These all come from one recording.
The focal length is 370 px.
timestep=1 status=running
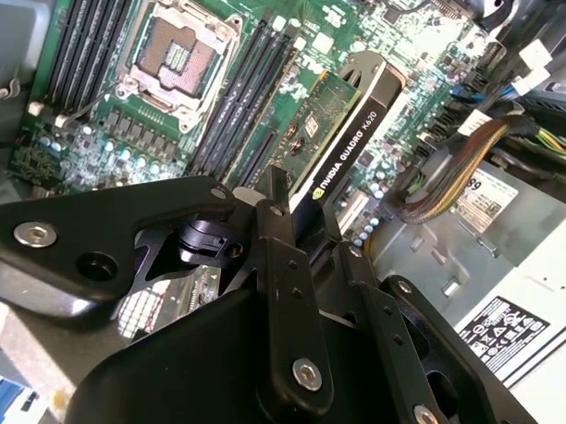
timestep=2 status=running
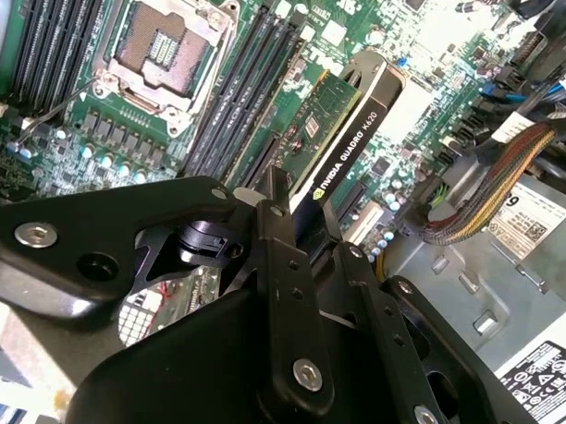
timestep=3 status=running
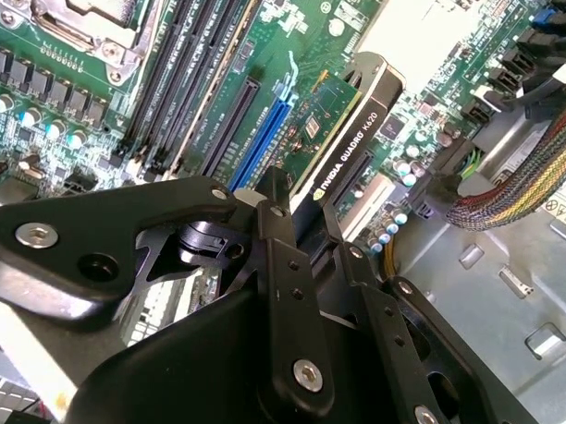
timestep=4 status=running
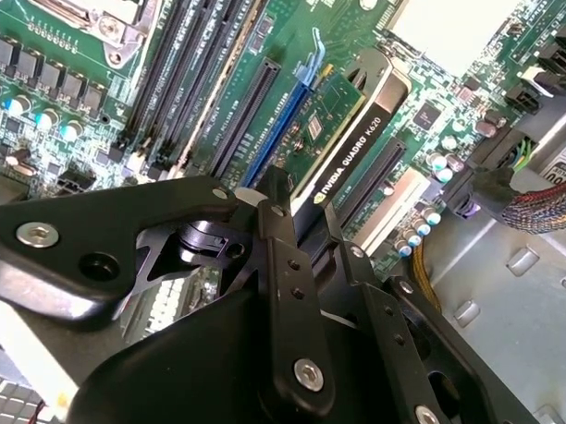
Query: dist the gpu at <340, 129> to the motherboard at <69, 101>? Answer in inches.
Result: 5.6
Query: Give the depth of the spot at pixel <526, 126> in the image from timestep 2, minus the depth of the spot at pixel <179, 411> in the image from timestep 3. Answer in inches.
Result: 6.9
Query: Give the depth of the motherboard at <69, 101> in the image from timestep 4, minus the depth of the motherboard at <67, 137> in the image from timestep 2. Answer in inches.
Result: -3.2
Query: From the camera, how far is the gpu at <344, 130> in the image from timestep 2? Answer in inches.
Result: 4.9
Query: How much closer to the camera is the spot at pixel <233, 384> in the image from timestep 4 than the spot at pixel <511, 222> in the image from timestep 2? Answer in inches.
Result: 6.7
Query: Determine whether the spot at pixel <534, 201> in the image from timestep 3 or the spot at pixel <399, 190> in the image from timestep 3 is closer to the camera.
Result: spot at pixel <534, 201> in the image from timestep 3
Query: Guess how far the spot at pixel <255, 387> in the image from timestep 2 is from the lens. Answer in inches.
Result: 2.5
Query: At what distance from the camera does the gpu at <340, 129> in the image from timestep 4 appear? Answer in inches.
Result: 5.2
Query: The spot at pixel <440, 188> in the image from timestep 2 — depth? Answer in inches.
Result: 10.9
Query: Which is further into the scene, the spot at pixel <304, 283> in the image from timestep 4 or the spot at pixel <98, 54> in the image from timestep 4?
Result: spot at pixel <98, 54> in the image from timestep 4
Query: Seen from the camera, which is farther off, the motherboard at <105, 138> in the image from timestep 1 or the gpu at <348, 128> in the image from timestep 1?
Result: motherboard
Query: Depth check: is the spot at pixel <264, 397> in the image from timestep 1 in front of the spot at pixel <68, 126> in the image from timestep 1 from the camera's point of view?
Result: Yes.
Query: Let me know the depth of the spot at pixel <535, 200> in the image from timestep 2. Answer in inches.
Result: 8.9
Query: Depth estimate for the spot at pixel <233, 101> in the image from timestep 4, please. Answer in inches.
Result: 7.4
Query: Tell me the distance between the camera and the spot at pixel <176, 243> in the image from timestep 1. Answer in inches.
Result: 4.1
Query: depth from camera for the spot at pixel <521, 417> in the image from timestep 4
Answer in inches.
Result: 3.2
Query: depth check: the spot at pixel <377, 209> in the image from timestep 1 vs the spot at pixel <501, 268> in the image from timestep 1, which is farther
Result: spot at pixel <377, 209> in the image from timestep 1
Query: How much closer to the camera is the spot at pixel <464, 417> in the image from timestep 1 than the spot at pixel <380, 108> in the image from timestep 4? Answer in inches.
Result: 1.7
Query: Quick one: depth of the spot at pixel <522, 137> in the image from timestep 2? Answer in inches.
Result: 8.8
